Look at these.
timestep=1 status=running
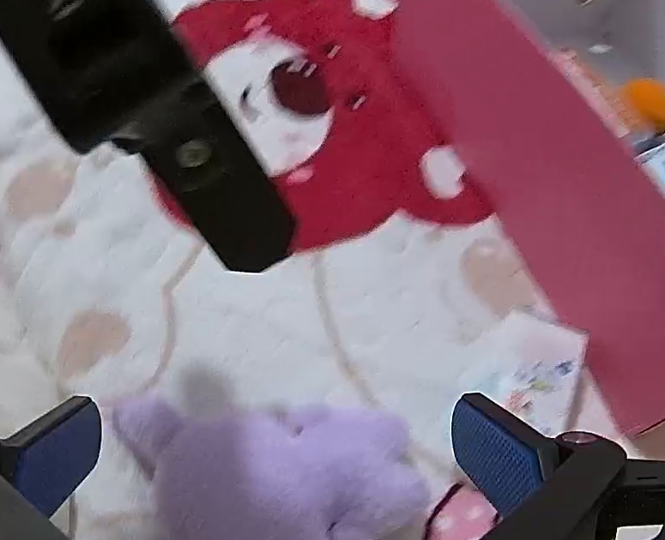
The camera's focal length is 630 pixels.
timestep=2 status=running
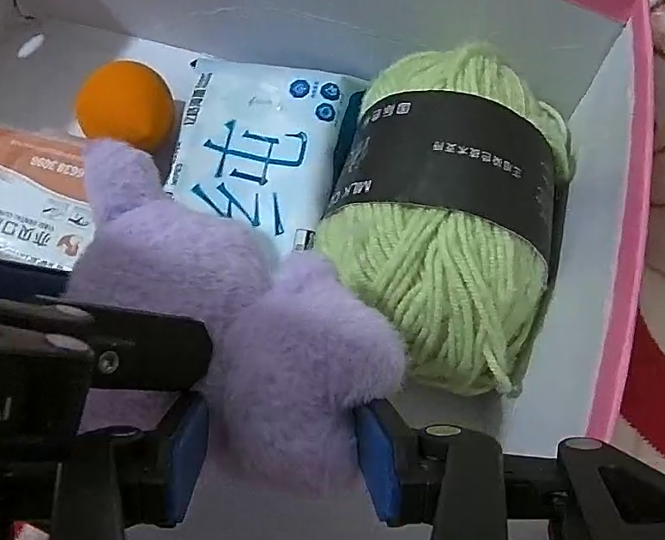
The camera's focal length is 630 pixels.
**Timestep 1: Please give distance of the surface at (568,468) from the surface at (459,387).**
The vector from the surface at (568,468) to the surface at (459,387) has a length of 20.8cm.

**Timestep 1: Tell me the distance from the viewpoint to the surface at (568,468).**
Along the camera's viewing axis, the surface at (568,468) is 8.3cm out.

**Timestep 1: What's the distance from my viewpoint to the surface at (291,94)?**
Looking through the camera, the surface at (291,94) is about 37.4cm away.

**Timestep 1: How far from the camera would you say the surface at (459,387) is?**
The distance from the camera to the surface at (459,387) is 28.8cm.

